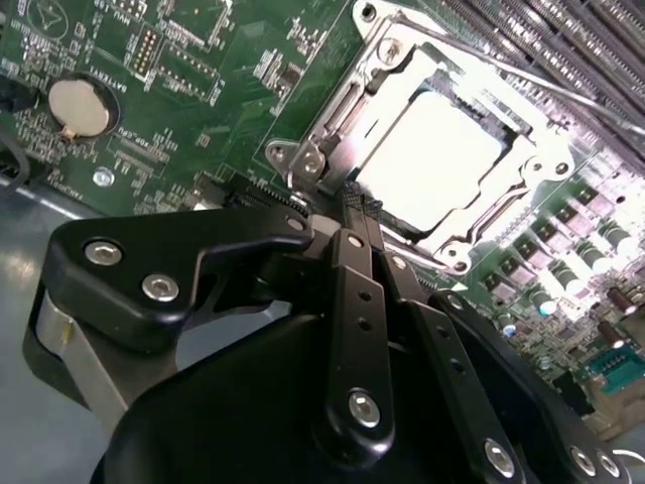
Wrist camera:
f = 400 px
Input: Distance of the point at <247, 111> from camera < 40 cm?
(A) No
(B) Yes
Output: B
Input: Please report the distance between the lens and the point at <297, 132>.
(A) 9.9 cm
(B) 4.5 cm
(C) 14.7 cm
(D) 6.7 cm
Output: C
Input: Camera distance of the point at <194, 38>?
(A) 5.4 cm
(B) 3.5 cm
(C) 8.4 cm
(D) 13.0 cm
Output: D
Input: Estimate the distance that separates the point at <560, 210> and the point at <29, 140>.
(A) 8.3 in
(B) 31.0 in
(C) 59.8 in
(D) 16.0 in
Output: A
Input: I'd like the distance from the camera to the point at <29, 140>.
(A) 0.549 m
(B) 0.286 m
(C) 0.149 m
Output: C
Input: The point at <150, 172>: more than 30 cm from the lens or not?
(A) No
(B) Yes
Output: A
